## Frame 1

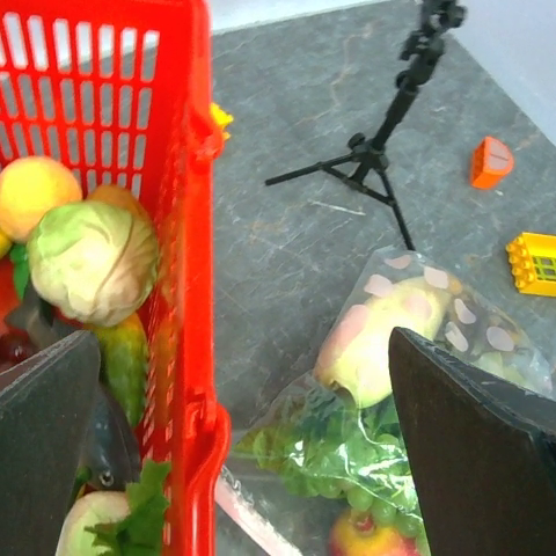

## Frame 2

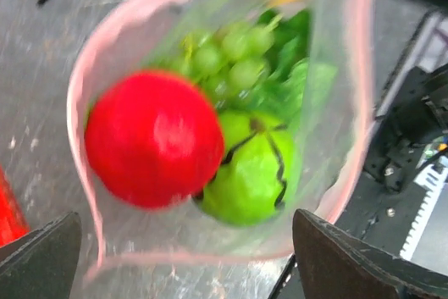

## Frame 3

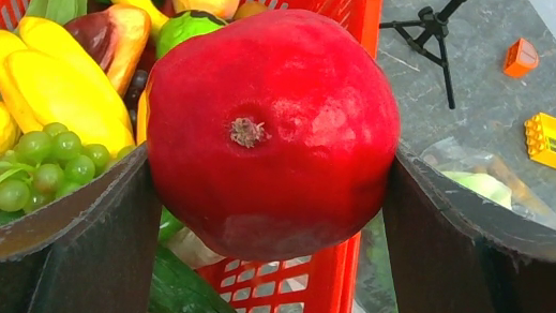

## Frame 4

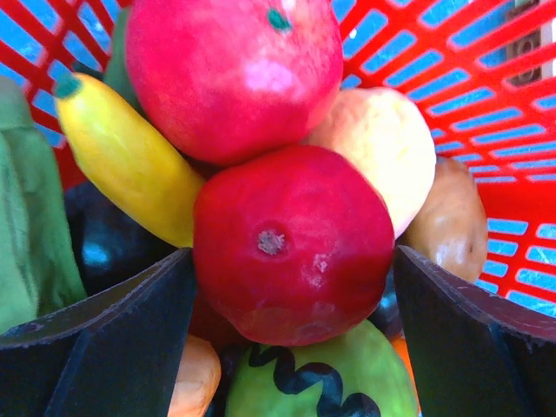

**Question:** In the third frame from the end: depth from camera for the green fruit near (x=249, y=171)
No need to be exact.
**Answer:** Maybe 22cm.

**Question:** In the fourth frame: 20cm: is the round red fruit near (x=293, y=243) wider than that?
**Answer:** No.

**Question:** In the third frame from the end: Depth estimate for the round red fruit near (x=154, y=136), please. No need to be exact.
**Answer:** It's 17cm away.

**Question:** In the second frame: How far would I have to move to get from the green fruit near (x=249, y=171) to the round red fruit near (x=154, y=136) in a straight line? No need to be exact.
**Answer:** Looks like 7cm.

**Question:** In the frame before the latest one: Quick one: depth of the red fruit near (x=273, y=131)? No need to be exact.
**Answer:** Roughly 10cm.

